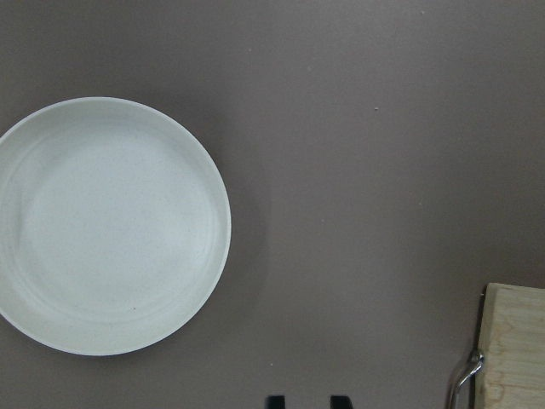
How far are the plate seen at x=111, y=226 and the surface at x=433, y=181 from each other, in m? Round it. 0.28 metres.
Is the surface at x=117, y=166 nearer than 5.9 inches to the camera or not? No.
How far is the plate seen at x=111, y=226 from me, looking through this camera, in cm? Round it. 33 centimetres.
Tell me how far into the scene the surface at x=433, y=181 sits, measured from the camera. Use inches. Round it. 14 inches.
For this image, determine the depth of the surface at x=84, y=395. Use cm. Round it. 33 centimetres.
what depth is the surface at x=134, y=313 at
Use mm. 325 millimetres.
